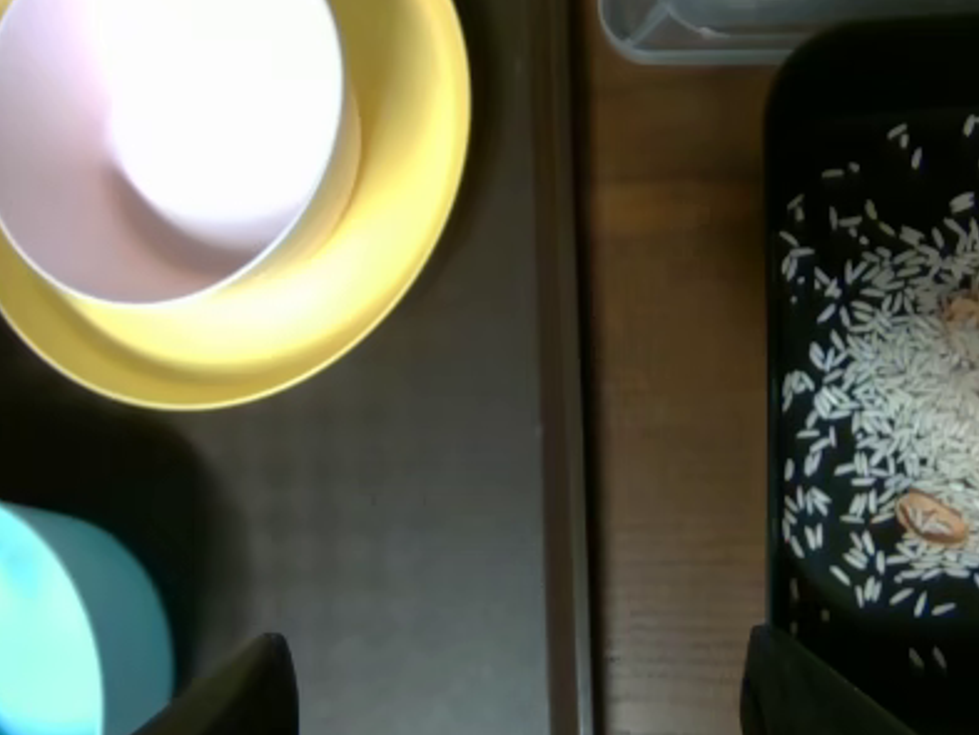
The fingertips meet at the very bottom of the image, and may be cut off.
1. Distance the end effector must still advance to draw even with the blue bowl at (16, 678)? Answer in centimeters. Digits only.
14.5
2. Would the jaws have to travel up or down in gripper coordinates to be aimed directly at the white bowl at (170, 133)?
up
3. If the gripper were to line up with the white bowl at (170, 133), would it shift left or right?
left
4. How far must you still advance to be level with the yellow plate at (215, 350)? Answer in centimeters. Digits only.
18.7
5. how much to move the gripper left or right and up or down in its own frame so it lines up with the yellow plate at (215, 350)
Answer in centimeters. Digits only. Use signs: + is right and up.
(-10.0, -2.7)
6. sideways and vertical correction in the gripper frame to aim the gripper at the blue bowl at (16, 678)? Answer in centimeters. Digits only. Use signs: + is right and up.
(-17.4, -13.5)
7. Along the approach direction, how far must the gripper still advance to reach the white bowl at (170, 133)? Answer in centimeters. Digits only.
22.4
